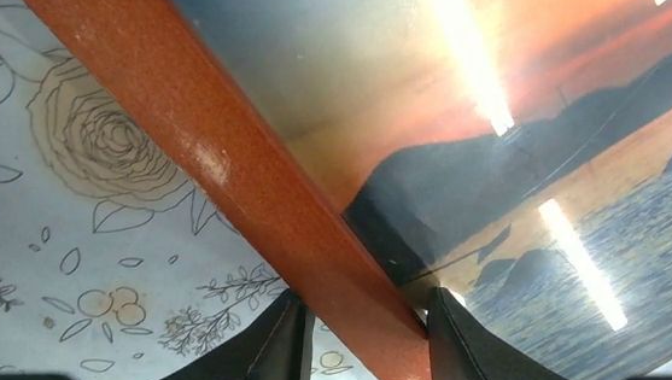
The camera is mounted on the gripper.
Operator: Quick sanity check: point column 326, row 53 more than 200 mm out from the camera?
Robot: no
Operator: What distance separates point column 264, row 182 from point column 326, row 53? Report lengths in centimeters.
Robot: 3.2 cm
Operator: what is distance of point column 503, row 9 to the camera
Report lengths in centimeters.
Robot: 11.8 cm
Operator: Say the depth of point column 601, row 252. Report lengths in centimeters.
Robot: 15.0 cm
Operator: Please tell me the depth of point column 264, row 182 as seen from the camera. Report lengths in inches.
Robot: 4.8 in
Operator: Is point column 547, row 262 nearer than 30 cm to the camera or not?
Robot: yes
